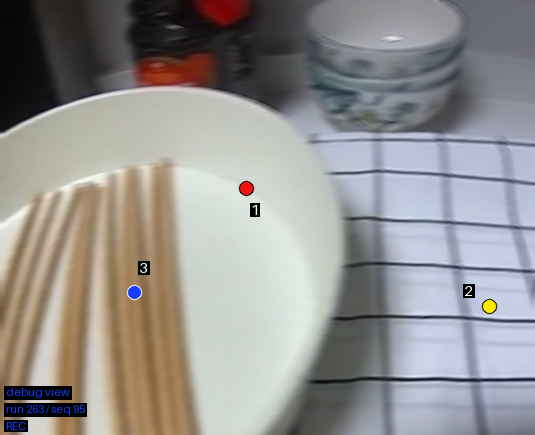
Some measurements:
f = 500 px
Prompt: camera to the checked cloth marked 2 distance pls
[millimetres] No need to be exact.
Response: 260

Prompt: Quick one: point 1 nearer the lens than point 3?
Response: no

